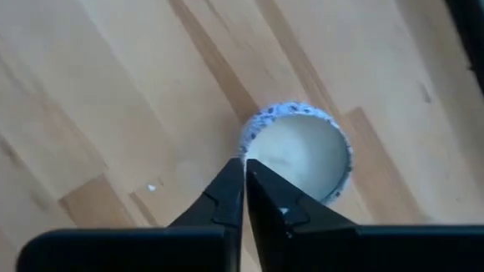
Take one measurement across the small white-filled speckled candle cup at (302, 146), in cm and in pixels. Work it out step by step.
Actual span ≈ 5.9 cm
Endpoints: (250, 120), (349, 170)
Apparent span = √((349 − 250)² + (170 − 120)²) = 111 px
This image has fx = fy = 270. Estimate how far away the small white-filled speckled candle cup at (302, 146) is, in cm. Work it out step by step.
Depth = focal length × actual span ÷ apparent span = 270 × 5.9 ÷ 111 = 14.4 cm
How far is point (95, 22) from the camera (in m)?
0.16
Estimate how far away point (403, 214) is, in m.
0.19
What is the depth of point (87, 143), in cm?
17.2
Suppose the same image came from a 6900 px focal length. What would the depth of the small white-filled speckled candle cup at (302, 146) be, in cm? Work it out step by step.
Depth = focal length × actual span ÷ apparent span = 6900 × 5.9 ÷ 111 = 366.8 cm
